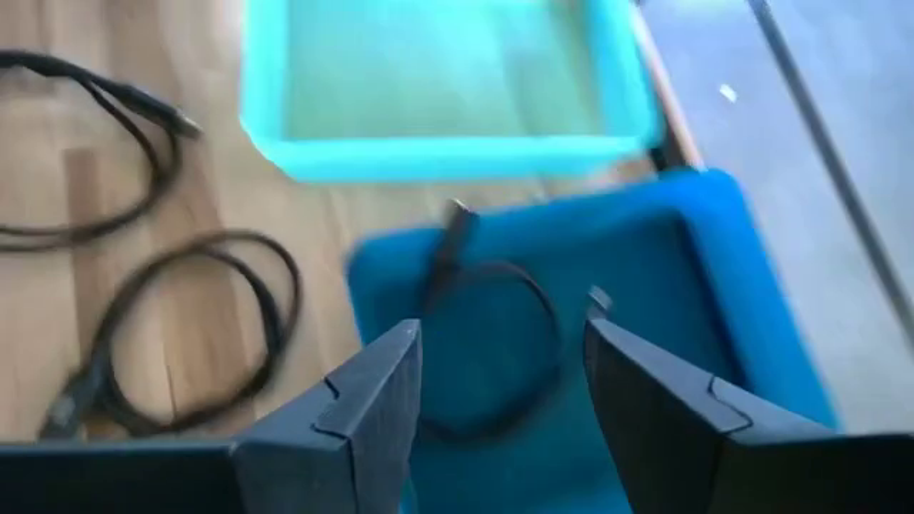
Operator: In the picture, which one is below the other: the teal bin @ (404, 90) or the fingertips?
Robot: the fingertips
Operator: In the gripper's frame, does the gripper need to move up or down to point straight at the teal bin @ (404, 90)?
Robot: up
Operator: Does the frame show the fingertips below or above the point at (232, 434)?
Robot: above
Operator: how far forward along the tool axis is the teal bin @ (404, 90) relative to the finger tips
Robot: 27.1 centimeters
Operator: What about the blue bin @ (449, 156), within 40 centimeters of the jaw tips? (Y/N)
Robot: Y
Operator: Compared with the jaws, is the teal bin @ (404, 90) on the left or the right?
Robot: left
